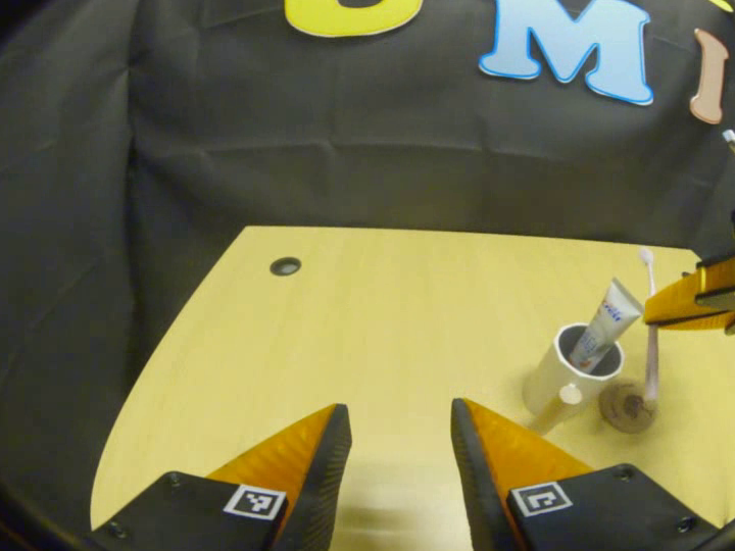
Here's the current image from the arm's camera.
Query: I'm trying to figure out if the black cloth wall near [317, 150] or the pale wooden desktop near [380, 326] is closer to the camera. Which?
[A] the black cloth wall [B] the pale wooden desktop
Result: [B]
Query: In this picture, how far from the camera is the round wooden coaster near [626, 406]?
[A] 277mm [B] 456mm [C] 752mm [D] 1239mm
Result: [A]
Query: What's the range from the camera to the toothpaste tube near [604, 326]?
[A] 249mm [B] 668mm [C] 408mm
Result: [A]
